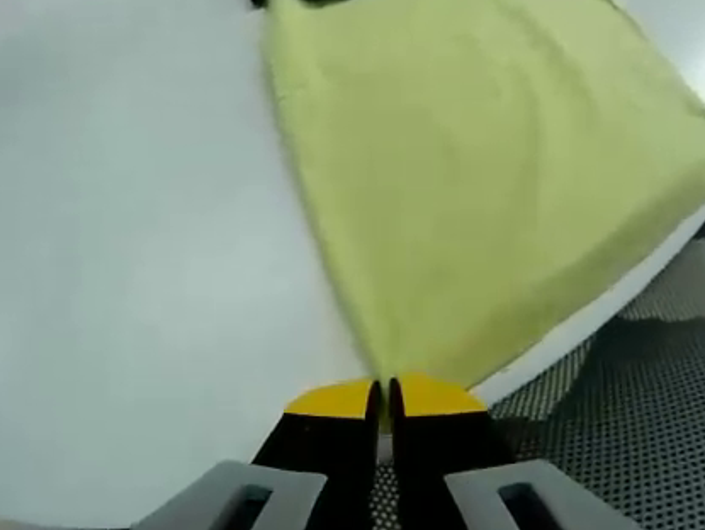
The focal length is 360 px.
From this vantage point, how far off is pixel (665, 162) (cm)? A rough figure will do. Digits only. 16
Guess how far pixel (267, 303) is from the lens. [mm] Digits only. 131
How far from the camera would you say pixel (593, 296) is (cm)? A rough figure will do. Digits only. 14
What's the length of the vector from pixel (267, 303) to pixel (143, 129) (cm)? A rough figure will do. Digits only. 11
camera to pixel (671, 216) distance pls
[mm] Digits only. 154
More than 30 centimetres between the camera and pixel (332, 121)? no
